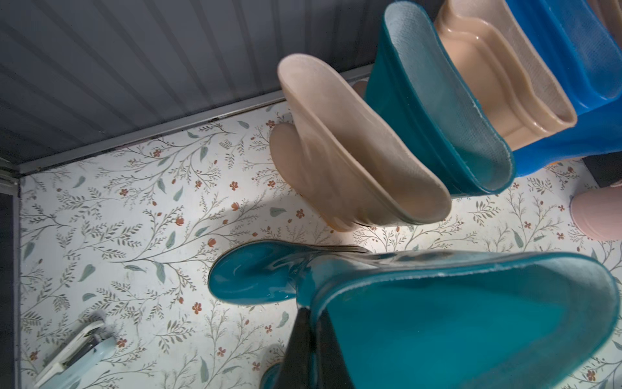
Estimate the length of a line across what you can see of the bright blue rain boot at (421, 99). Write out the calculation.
Real size ≈ 15.0 cm
Edges: (380, 32), (480, 194)
Size in pixels = sqrt((480 - 380)^2 + (194 - 32)^2) = 190 px
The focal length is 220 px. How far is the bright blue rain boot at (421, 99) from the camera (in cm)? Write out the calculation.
Depth = focal length * real size / size in pixels = 220 * 15.0 / 190 = 17.4 cm
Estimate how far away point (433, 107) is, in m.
0.172
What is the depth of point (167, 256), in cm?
39.5
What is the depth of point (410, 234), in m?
0.417
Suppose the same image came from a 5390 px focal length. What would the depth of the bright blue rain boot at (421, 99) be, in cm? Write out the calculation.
Depth = focal length * real size / size in pixels = 5390 * 15.0 / 190 = 425.5 cm
